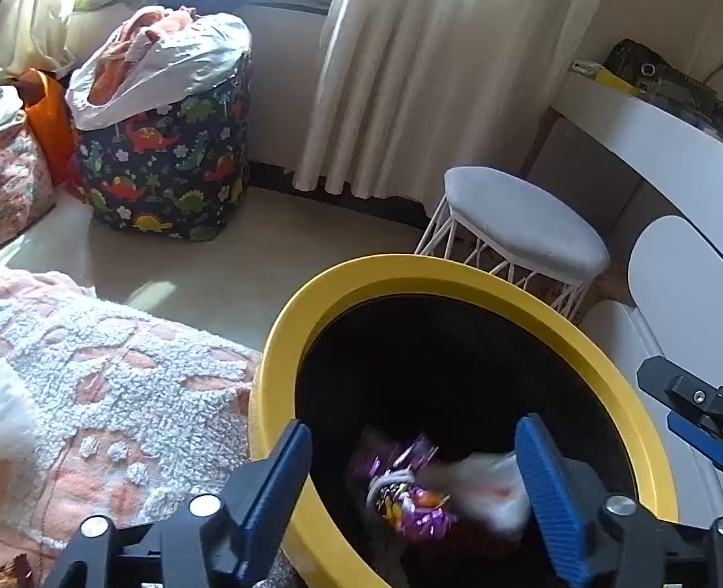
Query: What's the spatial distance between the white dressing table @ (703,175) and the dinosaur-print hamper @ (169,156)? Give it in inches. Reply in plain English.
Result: From the white dressing table @ (703,175) to the dinosaur-print hamper @ (169,156) it is 42.7 inches.
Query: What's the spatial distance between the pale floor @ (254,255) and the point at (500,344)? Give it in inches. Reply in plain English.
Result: From the pale floor @ (254,255) to the point at (500,344) it is 36.0 inches.
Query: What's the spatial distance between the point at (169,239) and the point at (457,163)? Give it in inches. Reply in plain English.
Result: From the point at (169,239) to the point at (457,163) it is 34.2 inches.
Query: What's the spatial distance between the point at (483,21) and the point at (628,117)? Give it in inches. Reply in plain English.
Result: From the point at (483,21) to the point at (628,117) it is 19.5 inches.
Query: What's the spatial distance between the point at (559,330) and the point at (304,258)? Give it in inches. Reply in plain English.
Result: From the point at (559,330) to the point at (304,258) it is 36.3 inches.
